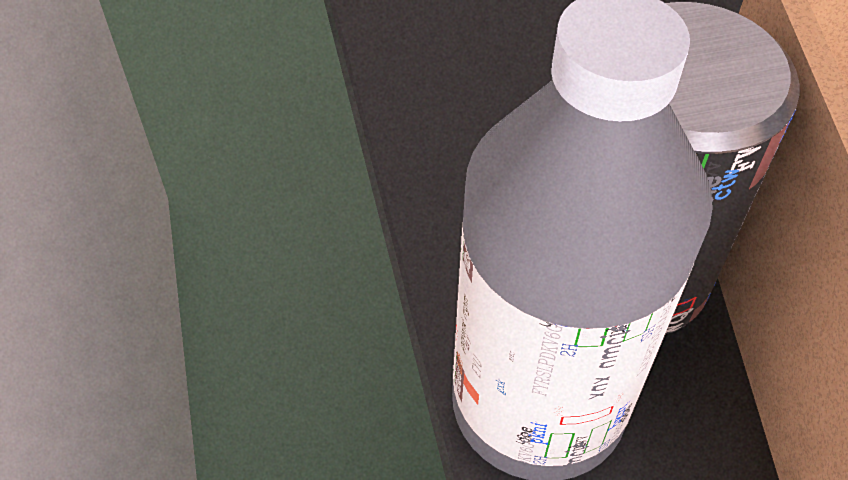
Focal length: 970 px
### Farther one, the point at <704, 133> or the bottle at <577, 244>?
The point at <704, 133>

### Farther one, the point at <774, 179> or the point at <245, 437>?
The point at <245, 437>

### Farther one, the point at <132, 115> or the point at <765, 132>?
The point at <132, 115>

### What depth would a depth sensor at the camera report for the point at <572, 413>? No need to be exact.
About 31 cm

### What is the distance between the camera and the point at <795, 167>? No need to be exact.
About 33 cm

### how far apart the bottle at <577, 244> and the point at <572, 413>
No need to be exact.
About 8 cm

### Estimate, in the real 3D scene, the distance from the point at <765, 132> to the point at <132, 115>. No need to be exact.
About 85 cm

